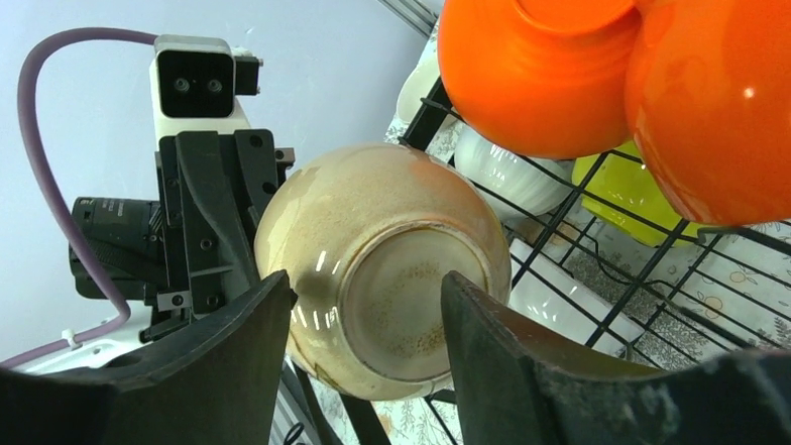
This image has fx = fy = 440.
**Question:** Are my fingertips within 0.1 metres of the yellow-green bowl near (623, 184)?
**Answer:** no

**Question:** Is the fingertip distance to the cream bowl near (376, 222) shorter than 0.04 metres?
**Answer:** yes

**Question:** What is the distance that the fingertips are from the plain white bowl near (489, 164)? Roughly is fine.
**Answer:** 0.27 metres

